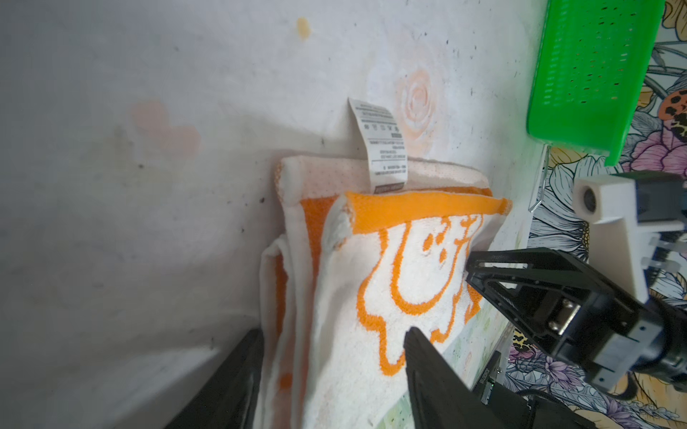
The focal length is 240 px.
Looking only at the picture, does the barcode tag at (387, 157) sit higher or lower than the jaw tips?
higher
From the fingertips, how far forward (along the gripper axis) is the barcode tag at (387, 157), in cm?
roughly 4.8 centimeters
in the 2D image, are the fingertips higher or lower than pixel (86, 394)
higher
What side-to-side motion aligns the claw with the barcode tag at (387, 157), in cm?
right: 2.6 centimeters
